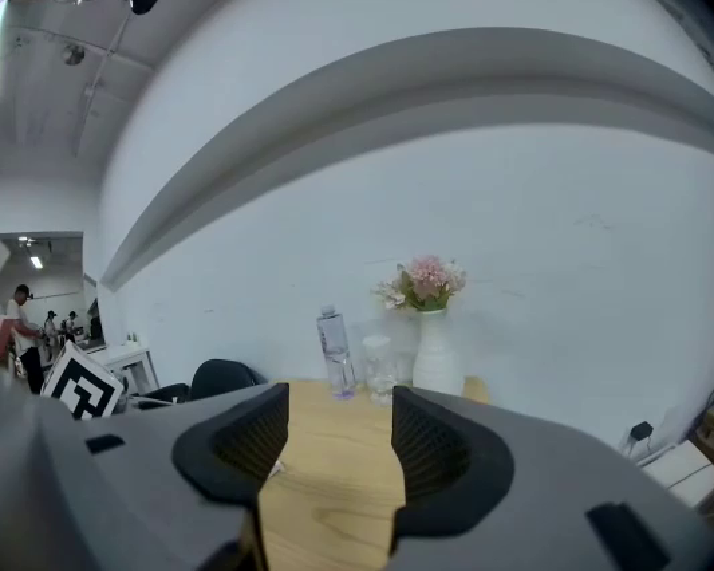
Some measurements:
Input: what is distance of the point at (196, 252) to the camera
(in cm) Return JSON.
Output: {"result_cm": 71.1}
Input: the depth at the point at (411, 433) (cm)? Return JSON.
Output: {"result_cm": 7.3}
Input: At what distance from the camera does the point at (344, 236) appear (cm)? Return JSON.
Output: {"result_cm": 49.9}
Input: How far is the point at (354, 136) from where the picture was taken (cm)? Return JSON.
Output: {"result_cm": 46.7}
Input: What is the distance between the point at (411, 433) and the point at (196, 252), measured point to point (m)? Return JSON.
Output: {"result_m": 0.975}
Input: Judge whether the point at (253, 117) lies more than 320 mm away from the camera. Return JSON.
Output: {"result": true}
